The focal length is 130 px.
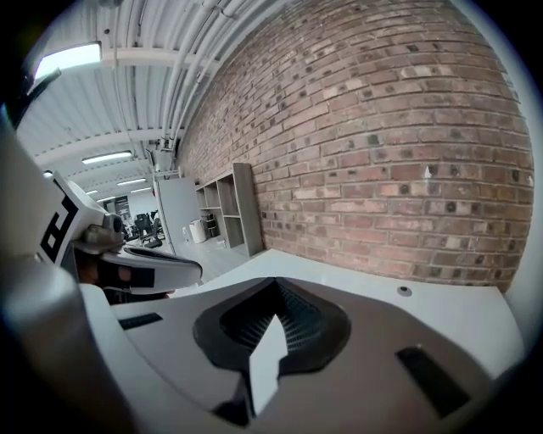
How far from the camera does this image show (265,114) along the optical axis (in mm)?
606

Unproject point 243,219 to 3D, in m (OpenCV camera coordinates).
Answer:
(-0.187, 0.019, 0.755)

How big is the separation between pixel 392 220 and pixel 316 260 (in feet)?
1.261

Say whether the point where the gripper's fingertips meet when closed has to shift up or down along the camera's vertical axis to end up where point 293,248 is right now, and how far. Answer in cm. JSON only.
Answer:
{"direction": "down", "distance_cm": 13.2}

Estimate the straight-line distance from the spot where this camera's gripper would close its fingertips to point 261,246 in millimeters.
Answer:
790

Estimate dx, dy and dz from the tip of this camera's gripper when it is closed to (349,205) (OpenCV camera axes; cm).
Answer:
(29.2, -9.3, 34.4)

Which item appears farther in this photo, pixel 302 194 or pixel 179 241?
pixel 179 241

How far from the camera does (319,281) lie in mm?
474

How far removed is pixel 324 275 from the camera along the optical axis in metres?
0.506

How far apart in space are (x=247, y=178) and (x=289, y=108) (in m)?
0.453

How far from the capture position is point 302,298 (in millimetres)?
67

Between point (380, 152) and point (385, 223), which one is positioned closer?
point (380, 152)

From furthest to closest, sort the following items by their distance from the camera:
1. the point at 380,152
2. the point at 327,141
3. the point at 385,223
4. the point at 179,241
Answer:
the point at 179,241
the point at 327,141
the point at 385,223
the point at 380,152

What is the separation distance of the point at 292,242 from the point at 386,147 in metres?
0.598

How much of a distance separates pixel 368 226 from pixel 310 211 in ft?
0.819

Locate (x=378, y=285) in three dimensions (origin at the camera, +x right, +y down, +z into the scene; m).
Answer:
(0.390, 0.260, 0.368)

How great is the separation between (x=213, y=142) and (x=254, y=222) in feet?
3.100

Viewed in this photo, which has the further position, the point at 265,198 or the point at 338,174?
the point at 265,198

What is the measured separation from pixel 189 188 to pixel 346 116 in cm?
181.1

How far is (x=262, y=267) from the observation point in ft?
2.096

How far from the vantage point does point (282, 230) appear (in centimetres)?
73.3

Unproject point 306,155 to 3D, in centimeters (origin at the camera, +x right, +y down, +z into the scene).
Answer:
(14.0, -26.2, 52.0)

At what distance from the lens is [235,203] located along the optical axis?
0.969 metres

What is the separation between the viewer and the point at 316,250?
1.963 feet

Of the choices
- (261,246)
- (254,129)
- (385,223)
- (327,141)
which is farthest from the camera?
(261,246)

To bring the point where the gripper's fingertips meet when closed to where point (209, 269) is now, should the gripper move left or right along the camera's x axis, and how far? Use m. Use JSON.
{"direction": "left", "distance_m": 0.381}

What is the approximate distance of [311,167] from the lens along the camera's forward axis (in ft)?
1.702
